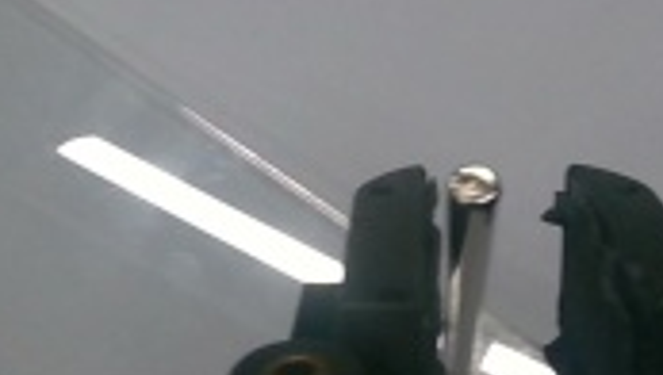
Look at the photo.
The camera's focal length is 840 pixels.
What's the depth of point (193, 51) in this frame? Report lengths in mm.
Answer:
~204 millimeters
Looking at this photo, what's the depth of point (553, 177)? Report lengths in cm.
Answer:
~17.8 centimeters
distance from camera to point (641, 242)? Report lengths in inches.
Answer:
~3.2 inches
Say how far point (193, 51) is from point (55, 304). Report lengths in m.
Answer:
~0.069 meters
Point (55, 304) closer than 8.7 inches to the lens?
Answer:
Yes
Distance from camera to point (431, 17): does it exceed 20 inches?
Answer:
No
